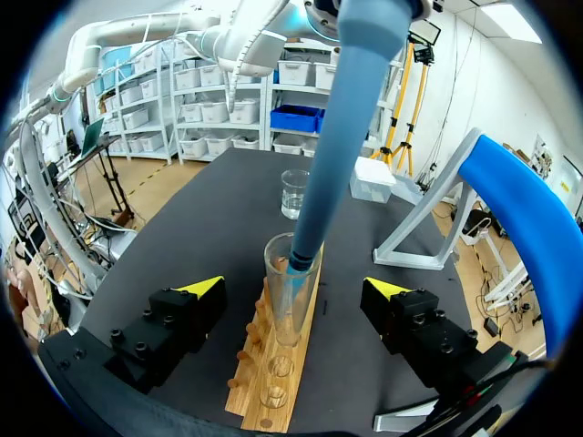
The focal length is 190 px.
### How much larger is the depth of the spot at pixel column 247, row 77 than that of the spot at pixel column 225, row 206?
3.4 feet.

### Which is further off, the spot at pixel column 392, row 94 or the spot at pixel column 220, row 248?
The spot at pixel column 392, row 94.

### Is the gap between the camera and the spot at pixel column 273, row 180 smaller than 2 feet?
Yes.

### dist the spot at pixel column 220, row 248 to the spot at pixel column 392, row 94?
7.0 feet.

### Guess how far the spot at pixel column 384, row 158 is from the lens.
5.0 feet.

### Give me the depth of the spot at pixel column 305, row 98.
6.3 feet.

